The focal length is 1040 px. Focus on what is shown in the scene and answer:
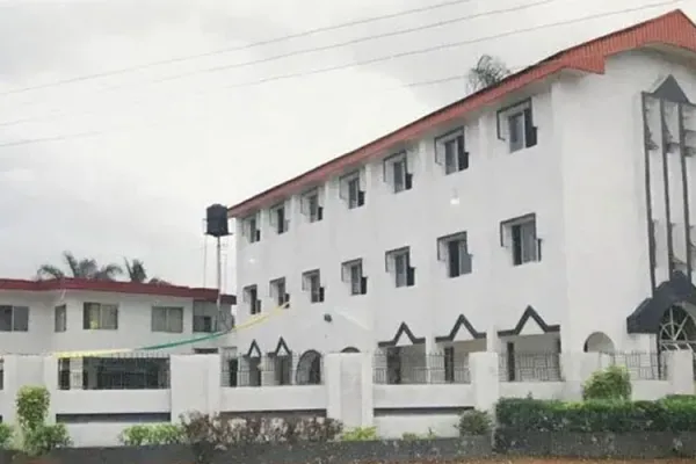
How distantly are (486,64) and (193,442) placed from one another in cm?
1571

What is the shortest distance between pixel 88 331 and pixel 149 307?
2.42 meters

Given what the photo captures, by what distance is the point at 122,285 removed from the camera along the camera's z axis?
3388cm

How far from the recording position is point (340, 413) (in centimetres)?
1719

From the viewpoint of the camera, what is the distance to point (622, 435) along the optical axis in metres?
15.8

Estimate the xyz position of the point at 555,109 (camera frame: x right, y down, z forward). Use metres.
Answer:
(4.01, -2.37, 20.20)

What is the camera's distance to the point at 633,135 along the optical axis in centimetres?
2112

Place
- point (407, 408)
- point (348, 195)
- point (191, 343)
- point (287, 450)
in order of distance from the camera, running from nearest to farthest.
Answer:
1. point (287, 450)
2. point (407, 408)
3. point (348, 195)
4. point (191, 343)

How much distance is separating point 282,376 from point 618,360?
13007 millimetres

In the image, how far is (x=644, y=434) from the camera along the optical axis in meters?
15.9

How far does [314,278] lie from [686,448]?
15369mm

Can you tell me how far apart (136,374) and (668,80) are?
623 inches

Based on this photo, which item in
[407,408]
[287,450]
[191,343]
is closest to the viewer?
[287,450]

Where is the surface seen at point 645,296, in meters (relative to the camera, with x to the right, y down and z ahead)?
(5.92, 1.28, 20.73)

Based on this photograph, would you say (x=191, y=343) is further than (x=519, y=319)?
Yes

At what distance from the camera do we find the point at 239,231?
3481cm

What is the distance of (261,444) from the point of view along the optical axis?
1507 cm

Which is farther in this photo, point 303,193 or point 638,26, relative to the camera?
point 303,193

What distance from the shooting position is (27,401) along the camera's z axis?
52.4 ft

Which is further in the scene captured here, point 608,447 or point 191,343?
point 191,343

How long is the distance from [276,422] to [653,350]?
8.59 m

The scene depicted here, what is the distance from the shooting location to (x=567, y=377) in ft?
61.7

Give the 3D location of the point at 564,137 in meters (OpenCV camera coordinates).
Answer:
(4.15, -1.81, 20.00)
